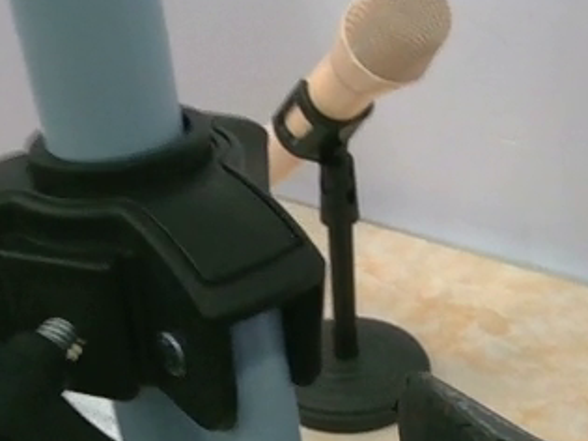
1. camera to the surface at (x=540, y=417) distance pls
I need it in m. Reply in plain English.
Looking through the camera, the surface at (x=540, y=417) is about 0.519 metres away.
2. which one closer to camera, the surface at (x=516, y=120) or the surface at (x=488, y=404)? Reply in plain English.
Between the surface at (x=516, y=120) and the surface at (x=488, y=404), the one that comes first in depth is the surface at (x=488, y=404).
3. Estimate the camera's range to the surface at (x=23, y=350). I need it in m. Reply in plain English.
The surface at (x=23, y=350) appears at a camera distance of 0.099 metres.
